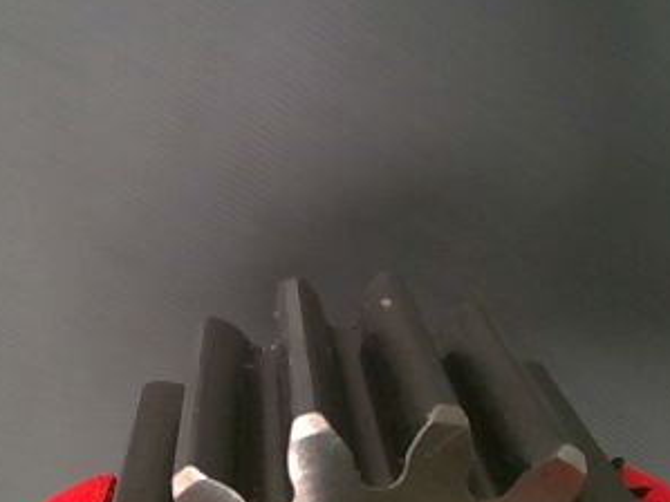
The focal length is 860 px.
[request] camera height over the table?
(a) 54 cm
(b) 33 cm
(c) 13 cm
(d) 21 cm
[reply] c
